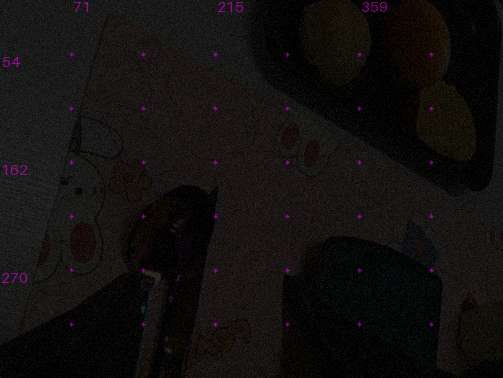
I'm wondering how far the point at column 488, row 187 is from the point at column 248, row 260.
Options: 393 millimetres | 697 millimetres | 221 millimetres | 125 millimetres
393 millimetres
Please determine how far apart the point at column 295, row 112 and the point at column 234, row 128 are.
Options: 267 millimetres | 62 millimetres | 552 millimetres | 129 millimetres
62 millimetres
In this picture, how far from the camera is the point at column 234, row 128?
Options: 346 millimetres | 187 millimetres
346 millimetres
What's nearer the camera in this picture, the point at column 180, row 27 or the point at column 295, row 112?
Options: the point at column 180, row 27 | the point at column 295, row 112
the point at column 180, row 27
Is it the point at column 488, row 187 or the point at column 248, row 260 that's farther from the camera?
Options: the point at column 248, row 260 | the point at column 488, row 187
the point at column 488, row 187
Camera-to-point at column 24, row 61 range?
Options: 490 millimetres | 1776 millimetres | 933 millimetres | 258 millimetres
258 millimetres
